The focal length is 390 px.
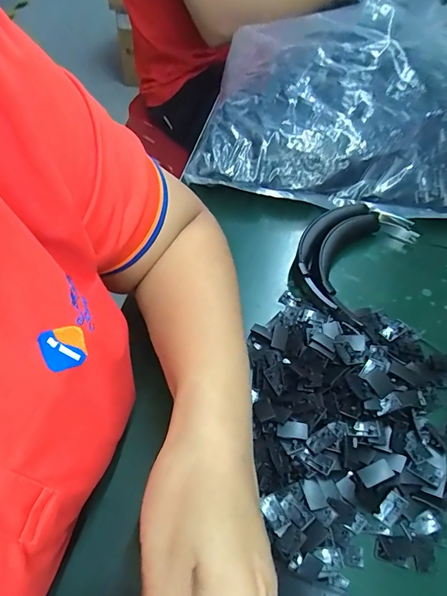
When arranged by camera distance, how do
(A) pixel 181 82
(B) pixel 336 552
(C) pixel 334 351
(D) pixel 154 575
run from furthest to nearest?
(A) pixel 181 82, (C) pixel 334 351, (B) pixel 336 552, (D) pixel 154 575

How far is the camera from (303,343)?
38.6 cm

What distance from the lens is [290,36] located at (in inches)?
22.86

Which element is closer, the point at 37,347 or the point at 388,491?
the point at 37,347

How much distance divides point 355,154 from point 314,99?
77 millimetres

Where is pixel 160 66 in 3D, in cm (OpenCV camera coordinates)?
(-14.7, -49.5, 91.8)

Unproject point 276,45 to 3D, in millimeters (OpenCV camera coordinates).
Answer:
(63, -321, 566)

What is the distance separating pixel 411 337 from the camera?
0.415 m

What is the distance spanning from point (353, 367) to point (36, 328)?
0.906 feet

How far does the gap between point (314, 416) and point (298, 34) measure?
505 mm

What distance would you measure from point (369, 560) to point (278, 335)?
0.207 m

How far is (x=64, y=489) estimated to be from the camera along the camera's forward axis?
199mm

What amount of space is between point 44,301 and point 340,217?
36.6 centimetres

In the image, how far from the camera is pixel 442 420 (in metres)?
0.367

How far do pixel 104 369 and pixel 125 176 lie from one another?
118 mm

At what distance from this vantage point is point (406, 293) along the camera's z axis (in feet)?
1.459

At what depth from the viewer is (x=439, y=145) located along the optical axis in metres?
0.483

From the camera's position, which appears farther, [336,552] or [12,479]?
[336,552]

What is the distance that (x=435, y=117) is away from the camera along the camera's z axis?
0.485 m

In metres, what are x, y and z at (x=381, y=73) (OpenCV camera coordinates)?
(0.171, -0.243, 0.492)

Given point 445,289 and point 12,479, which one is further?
point 445,289

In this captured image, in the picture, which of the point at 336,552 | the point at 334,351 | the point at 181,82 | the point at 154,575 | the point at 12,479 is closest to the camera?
the point at 154,575

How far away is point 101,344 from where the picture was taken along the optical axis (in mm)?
224
